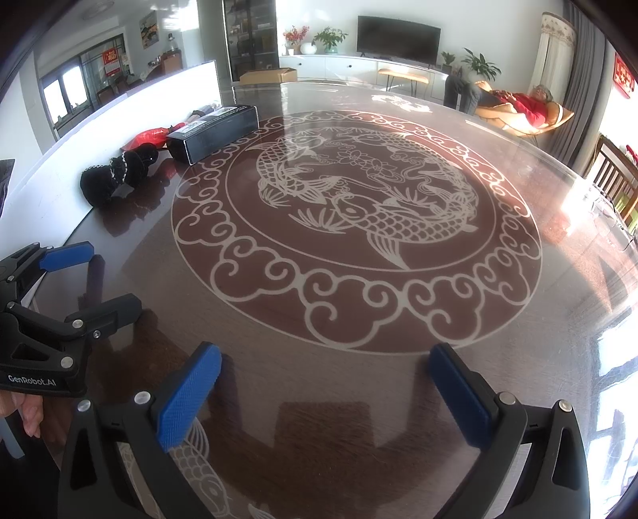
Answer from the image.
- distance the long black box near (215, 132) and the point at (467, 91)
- 173cm
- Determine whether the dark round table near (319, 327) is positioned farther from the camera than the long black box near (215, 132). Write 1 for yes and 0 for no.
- 0
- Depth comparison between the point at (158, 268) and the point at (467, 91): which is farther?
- the point at (467, 91)
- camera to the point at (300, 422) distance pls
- 10cm
